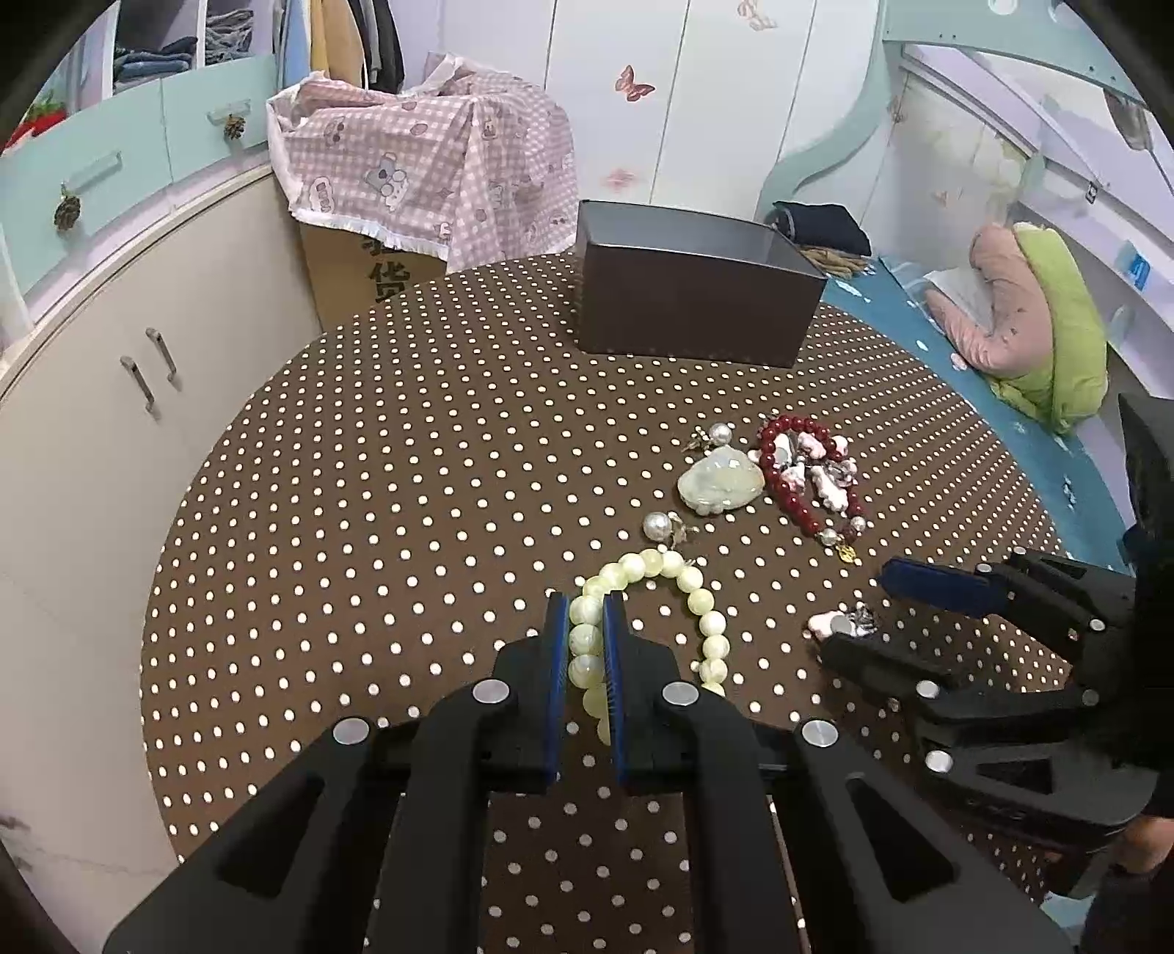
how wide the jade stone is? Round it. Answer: 3 cm
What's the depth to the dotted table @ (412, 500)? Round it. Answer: 18 cm
